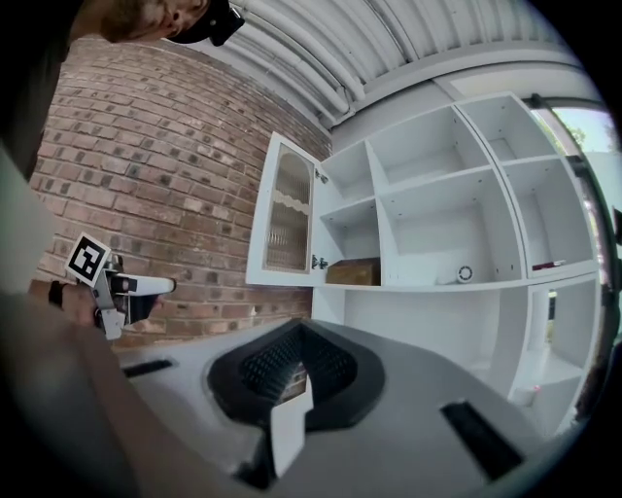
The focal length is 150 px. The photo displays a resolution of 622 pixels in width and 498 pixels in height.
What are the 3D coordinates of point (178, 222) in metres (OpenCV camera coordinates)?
(-0.418, -0.085, 0.384)

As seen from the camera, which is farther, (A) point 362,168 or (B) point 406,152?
(A) point 362,168

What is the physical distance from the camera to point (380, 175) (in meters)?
0.56

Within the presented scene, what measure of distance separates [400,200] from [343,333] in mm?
549

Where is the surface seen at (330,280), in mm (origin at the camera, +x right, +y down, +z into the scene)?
(102, 135, 603)

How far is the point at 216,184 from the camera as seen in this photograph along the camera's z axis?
18.98 inches

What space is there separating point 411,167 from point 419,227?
32.0 cm

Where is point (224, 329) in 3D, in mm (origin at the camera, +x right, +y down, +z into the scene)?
(-294, 292, 451)

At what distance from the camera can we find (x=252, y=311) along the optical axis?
535mm

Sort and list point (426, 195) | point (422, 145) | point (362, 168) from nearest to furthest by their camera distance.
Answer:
point (426, 195), point (422, 145), point (362, 168)

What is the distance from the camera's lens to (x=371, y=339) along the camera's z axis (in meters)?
0.08

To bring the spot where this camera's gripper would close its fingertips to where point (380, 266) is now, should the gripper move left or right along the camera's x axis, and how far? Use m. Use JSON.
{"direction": "right", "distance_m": 0.284}

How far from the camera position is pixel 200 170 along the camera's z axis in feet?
1.44

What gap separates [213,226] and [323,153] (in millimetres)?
989

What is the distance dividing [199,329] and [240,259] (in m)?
0.29

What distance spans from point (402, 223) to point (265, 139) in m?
0.81

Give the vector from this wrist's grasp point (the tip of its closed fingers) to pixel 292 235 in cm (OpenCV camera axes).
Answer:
(-4.8, -10.0, 44.2)

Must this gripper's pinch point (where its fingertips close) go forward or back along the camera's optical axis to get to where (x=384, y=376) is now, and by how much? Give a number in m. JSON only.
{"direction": "back", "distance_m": 0.063}

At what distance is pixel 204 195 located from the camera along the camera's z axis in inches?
17.70

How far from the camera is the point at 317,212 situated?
2.168 ft

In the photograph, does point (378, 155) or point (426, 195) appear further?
point (378, 155)

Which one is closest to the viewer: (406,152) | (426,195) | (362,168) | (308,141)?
(426,195)

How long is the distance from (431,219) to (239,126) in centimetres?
97.8

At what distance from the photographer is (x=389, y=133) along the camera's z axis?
1.597 ft

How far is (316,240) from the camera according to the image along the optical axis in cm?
63.2

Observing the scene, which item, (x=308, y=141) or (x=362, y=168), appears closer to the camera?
(x=362, y=168)

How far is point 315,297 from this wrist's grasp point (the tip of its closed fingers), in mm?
517
